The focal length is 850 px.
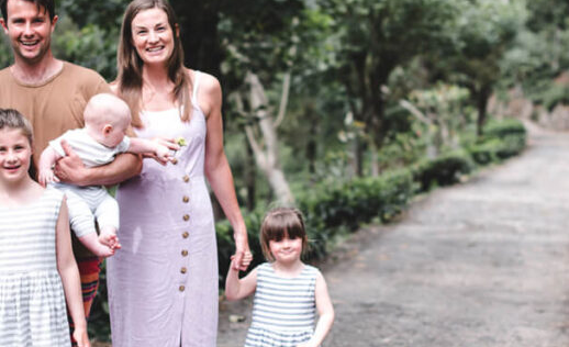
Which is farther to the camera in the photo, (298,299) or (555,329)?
(555,329)

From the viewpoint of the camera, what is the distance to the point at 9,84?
352 cm

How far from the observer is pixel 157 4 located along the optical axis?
3.58 meters

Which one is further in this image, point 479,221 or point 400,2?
point 400,2

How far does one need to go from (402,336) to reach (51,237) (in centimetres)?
418

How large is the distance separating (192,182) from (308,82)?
16411 mm

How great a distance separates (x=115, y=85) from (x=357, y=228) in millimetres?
9684

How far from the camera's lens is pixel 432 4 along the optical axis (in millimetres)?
17894

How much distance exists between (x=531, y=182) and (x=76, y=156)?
20.1m

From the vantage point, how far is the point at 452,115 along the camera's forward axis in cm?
2854

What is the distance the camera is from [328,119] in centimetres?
2495

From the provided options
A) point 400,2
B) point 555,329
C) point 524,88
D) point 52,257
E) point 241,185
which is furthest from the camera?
point 524,88

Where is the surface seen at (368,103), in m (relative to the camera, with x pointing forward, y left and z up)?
(18.53, -1.81, 1.50)

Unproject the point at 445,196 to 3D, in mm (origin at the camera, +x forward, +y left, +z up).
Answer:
(18304, -3441, -487)

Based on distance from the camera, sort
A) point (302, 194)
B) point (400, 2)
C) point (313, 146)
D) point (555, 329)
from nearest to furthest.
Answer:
point (555, 329) → point (302, 194) → point (400, 2) → point (313, 146)

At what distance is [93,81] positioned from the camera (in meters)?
3.60

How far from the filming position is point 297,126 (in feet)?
90.7

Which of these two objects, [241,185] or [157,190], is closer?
[157,190]

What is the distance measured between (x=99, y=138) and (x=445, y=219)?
1182 cm

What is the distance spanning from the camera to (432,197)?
59.4 ft

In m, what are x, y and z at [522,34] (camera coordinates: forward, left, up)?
(33.04, -9.09, 5.30)

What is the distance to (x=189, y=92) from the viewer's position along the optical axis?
3.69m

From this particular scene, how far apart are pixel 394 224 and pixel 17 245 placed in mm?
11116
